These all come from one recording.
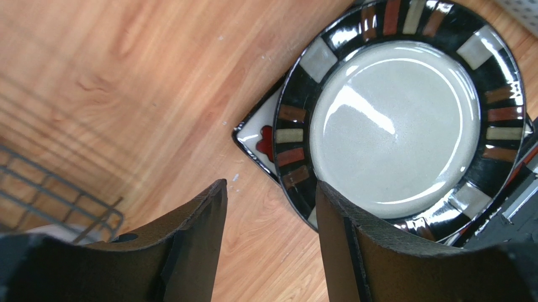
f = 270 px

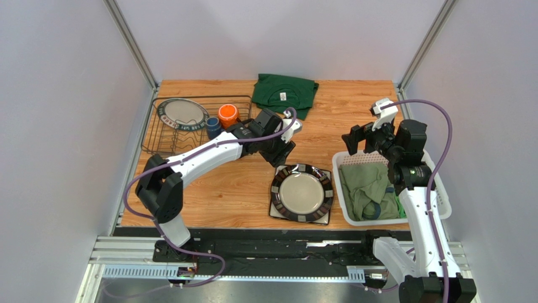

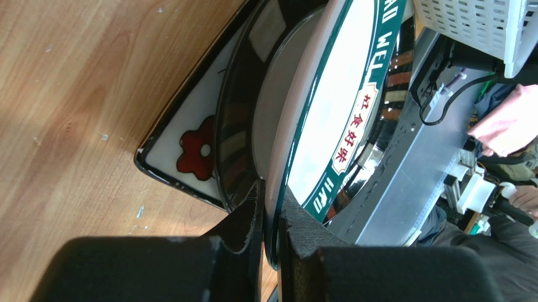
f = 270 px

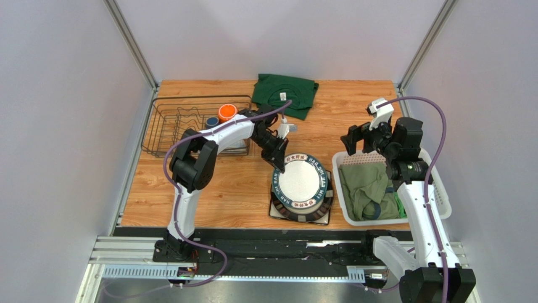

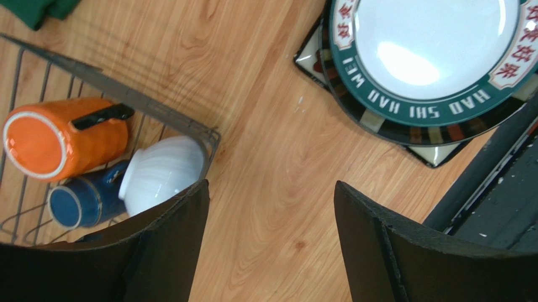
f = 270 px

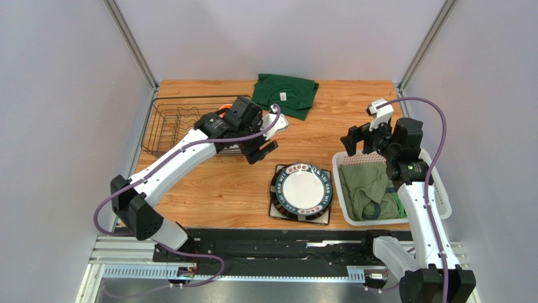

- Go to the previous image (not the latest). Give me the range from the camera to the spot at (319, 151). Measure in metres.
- 0.345 meters
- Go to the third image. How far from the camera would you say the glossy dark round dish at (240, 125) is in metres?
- 0.151 meters
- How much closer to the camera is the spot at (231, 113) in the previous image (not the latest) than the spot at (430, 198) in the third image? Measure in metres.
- 0.378 meters
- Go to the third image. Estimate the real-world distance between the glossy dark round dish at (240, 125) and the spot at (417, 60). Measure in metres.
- 0.301 meters
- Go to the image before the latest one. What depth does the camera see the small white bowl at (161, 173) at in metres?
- 0.260 meters
